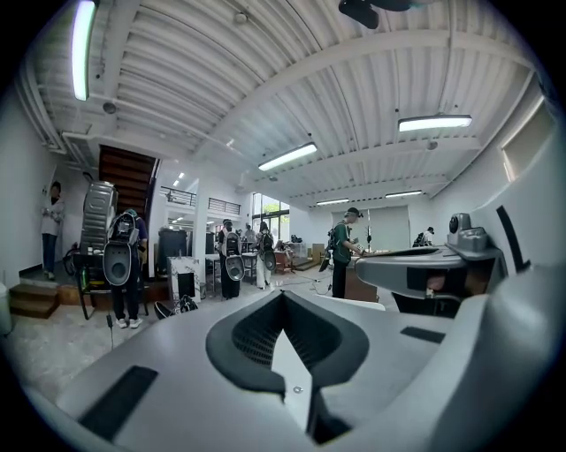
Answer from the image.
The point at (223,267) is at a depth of 7.6 feet.
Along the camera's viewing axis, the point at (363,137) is 6.4 feet out.
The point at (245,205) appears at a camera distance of 21.7 feet.
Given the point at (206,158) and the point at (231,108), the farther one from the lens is the point at (206,158).
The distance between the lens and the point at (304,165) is 10.0 feet.
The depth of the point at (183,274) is 5.9 feet.
